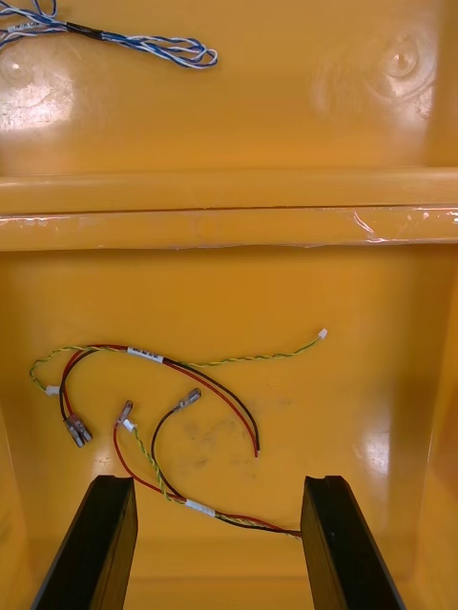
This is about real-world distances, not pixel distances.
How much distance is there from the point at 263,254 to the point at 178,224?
3.16 inches

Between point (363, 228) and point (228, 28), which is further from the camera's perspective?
point (228, 28)

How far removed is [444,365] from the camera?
0.243m

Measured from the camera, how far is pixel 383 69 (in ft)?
0.657

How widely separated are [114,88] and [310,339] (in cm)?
18.5

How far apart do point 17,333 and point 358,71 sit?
0.833 ft

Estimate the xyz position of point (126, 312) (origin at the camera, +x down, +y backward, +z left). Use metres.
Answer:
(0.005, -0.237, 0.059)

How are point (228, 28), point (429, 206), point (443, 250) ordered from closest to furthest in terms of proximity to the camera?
point (429, 206) < point (228, 28) < point (443, 250)

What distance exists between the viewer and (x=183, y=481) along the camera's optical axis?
10.65 inches

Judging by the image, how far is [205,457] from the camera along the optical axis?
0.870 ft

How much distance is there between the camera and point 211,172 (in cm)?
15.7

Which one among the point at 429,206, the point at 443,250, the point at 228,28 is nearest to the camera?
the point at 429,206

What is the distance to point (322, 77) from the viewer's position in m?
0.201

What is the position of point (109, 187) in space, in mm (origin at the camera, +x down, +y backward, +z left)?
(-49, -156, 46)

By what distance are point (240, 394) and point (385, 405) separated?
0.098m

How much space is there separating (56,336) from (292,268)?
15.6 centimetres

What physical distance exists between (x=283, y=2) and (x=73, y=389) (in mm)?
257

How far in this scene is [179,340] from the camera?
0.242 meters

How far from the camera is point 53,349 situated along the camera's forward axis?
0.244 meters

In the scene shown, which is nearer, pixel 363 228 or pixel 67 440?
pixel 363 228

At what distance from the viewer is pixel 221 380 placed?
9.80 inches

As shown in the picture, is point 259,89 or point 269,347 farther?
point 269,347

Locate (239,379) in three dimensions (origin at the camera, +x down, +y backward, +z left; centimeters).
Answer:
(5.0, -24.9, -1.3)
